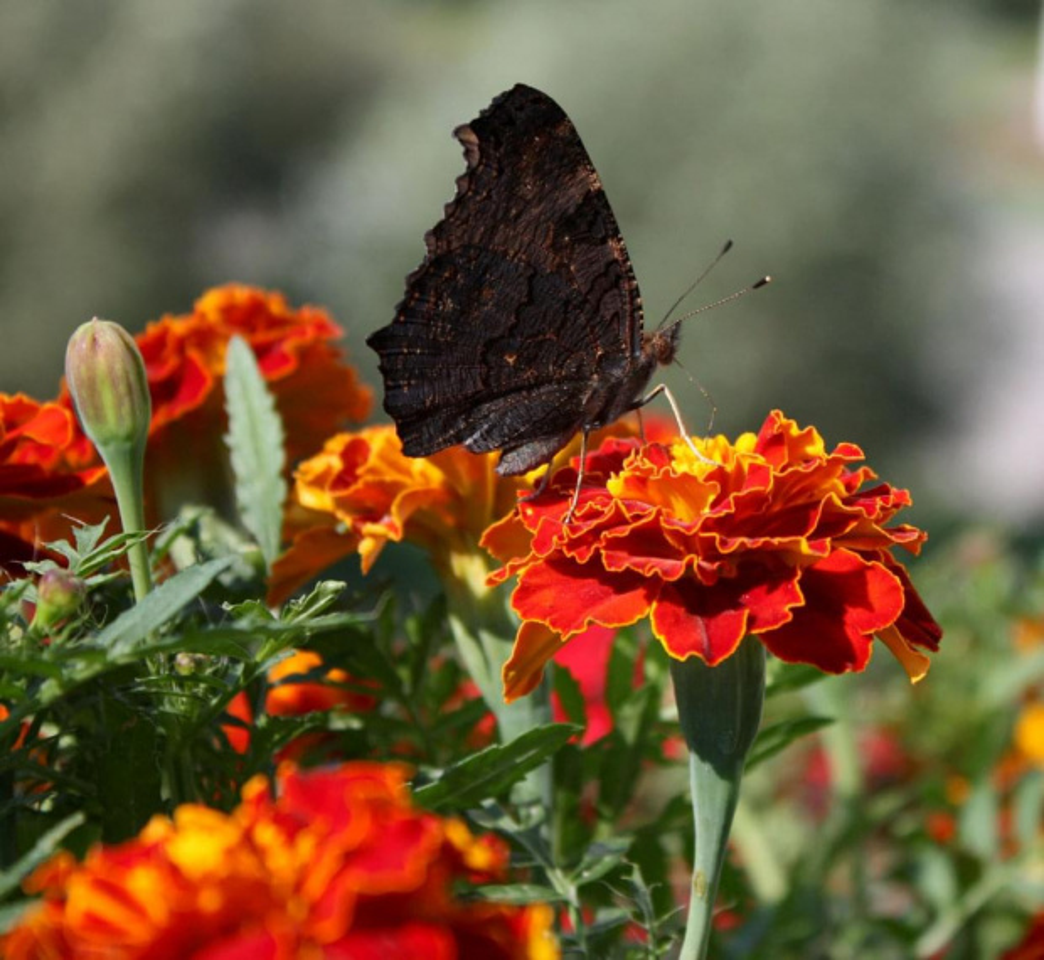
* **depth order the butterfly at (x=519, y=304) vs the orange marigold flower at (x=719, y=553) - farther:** The butterfly
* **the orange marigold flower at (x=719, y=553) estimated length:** 3.6 cm
